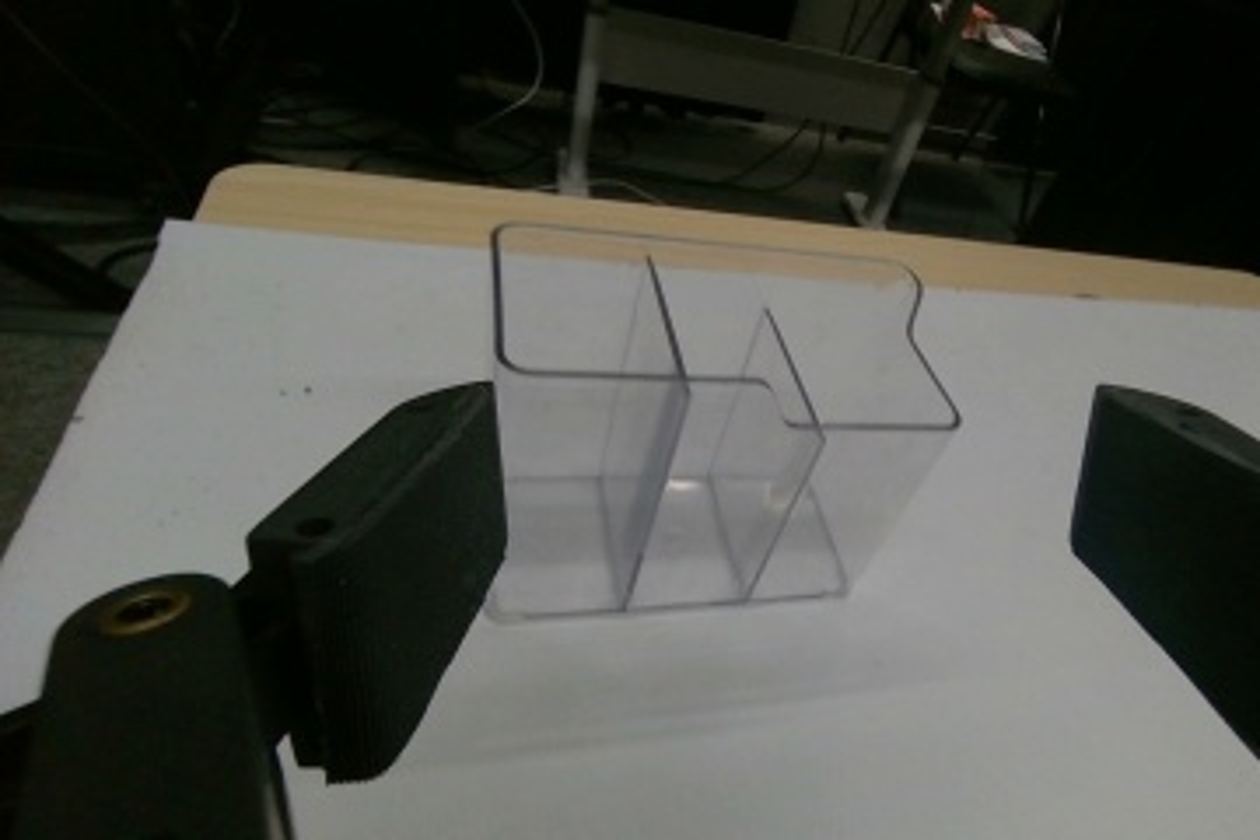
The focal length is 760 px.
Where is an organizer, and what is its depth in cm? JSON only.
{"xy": [729, 414], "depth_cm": 19.0}
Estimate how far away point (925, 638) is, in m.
0.267
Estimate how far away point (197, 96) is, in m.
1.253
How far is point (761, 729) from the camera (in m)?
0.227
